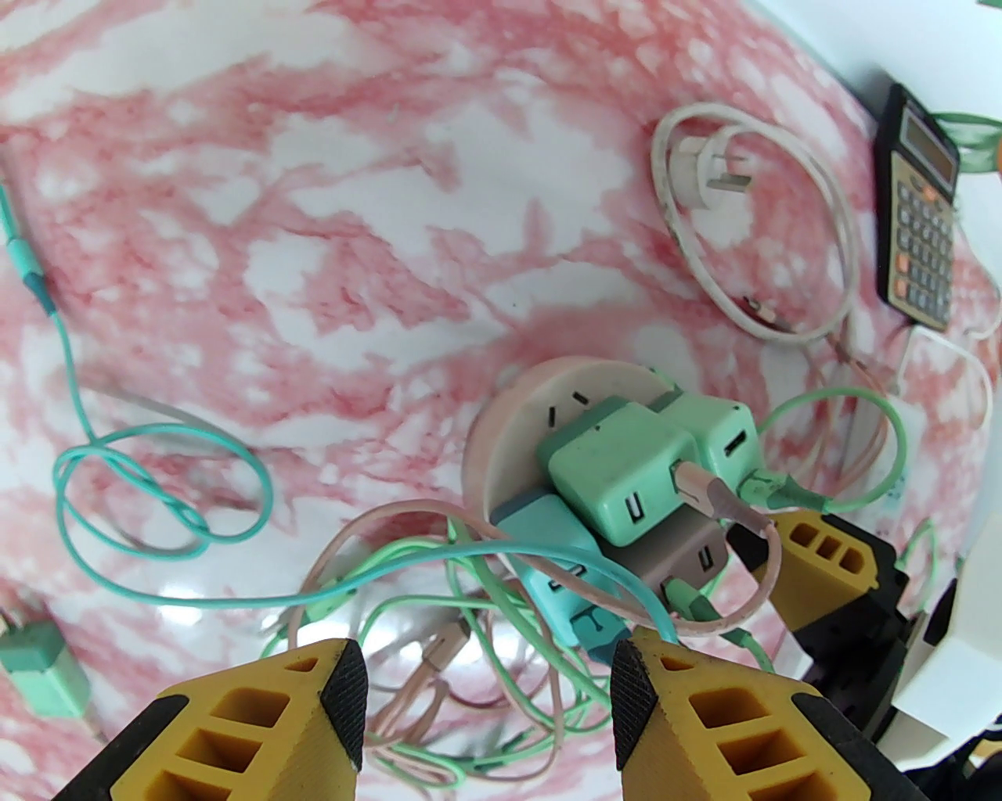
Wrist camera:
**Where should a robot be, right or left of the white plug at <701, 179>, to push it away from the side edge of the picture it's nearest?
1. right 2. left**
1

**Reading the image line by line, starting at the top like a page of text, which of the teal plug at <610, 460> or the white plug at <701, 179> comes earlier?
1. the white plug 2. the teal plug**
1

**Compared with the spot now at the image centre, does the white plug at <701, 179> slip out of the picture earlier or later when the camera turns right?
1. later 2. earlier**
1

